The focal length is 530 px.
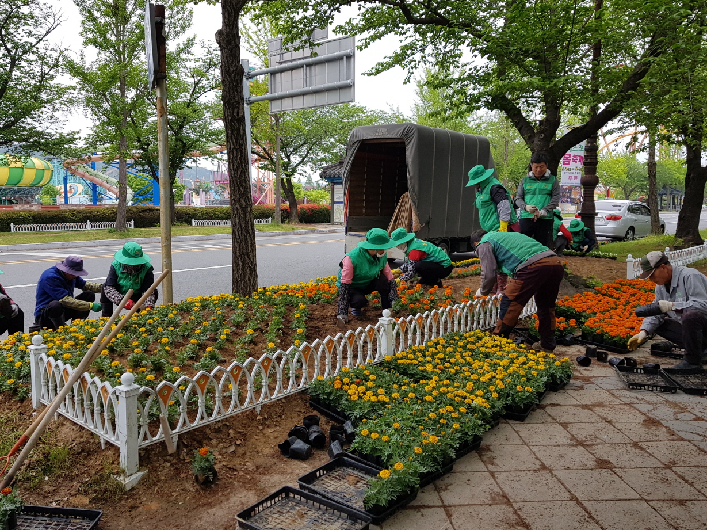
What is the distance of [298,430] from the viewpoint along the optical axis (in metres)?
3.75

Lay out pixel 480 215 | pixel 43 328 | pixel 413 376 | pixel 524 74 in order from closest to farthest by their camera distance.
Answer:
pixel 413 376 → pixel 43 328 → pixel 480 215 → pixel 524 74

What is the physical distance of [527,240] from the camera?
5.54m

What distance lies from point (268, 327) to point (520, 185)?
4.58 metres

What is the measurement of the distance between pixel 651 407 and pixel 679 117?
9496 mm

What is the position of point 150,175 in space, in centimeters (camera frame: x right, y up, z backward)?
(-1071, 470, -2784)

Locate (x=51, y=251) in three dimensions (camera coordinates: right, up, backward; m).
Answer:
(-9.55, 0.42, -16.68)

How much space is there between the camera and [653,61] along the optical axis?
843cm

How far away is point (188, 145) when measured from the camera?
1011 inches

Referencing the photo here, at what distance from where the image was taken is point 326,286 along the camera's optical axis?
7.71 metres

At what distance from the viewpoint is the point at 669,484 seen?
10.7 ft

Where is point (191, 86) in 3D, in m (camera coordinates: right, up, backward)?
(-7.67, 8.46, -25.04)

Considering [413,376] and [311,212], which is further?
[311,212]

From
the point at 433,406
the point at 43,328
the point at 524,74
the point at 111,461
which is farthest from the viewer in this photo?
the point at 524,74

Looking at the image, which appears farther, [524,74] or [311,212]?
[311,212]

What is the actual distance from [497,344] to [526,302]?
54 cm

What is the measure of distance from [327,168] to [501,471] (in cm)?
2804

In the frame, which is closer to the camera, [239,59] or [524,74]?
[239,59]

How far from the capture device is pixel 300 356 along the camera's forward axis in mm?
4370

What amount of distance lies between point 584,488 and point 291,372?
2.20m

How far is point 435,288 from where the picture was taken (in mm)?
8084

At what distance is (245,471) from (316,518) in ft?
2.49

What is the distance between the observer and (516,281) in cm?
558
